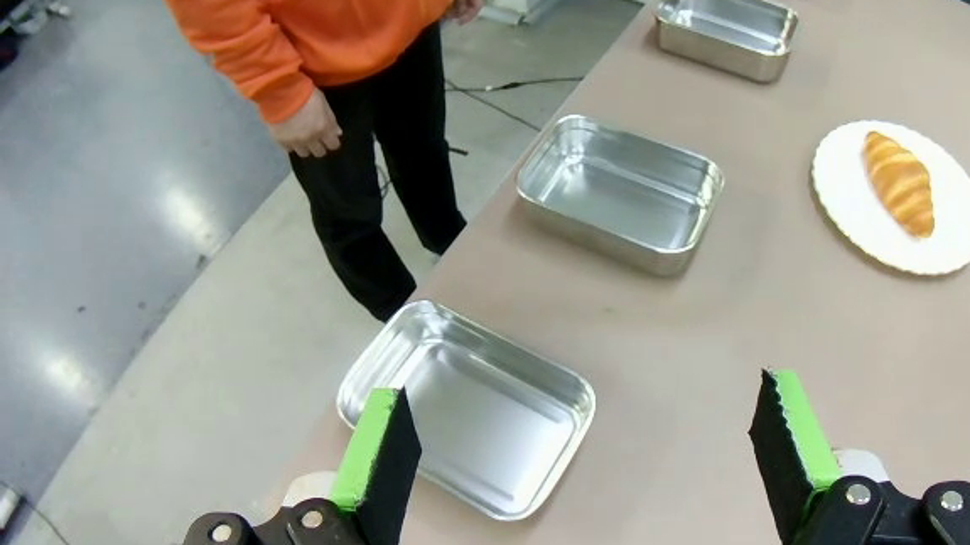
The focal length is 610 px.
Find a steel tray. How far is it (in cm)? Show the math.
Location: (468, 407)
Edge pixels: (368, 346), (568, 466)
Size in pixels = √((568 − 368)² + (466 − 346)²) = 233 px
Physical size ≈ 18.7 cm
Distance from the camera = focal length × physical size / size in pixels = 610 × 18.7 / 233 = 49.0 cm
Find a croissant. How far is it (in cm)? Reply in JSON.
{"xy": [898, 181], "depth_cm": 59.0}
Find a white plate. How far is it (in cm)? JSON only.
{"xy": [842, 199], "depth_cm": 60.7}
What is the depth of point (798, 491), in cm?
10.1
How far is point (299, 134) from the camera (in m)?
0.727
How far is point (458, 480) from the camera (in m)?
0.464
